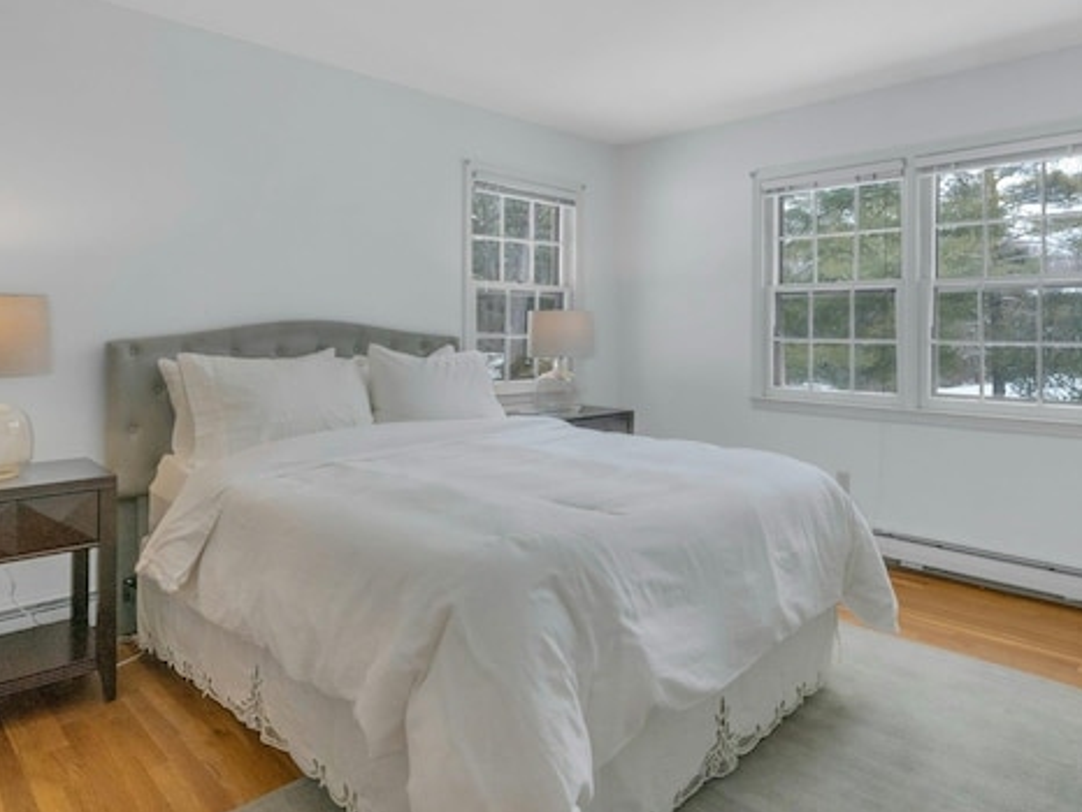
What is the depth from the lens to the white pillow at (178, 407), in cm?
290.0
